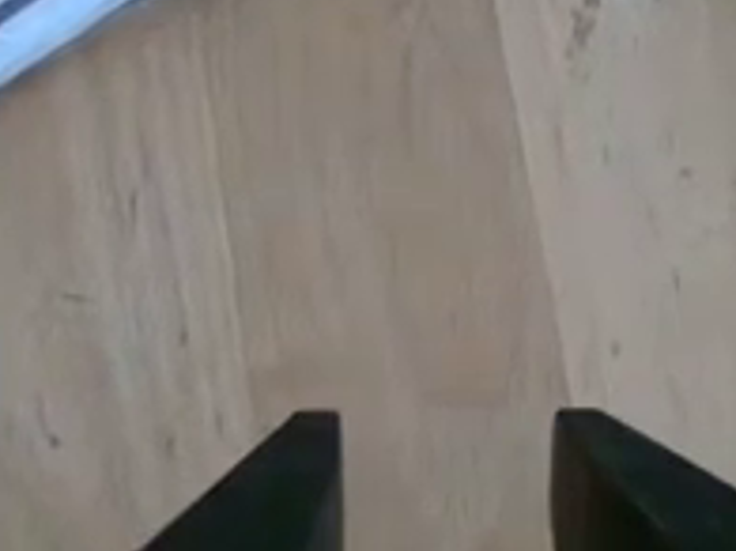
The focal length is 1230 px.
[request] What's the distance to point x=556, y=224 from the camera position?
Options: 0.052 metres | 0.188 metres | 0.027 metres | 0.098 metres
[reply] 0.188 metres
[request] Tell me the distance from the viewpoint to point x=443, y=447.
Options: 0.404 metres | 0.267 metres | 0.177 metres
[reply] 0.177 metres
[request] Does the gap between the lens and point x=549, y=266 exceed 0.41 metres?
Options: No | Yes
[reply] No
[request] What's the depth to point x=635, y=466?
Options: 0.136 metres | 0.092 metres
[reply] 0.092 metres
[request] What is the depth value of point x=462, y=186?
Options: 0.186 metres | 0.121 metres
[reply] 0.186 metres
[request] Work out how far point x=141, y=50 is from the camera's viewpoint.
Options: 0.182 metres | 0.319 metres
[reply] 0.182 metres
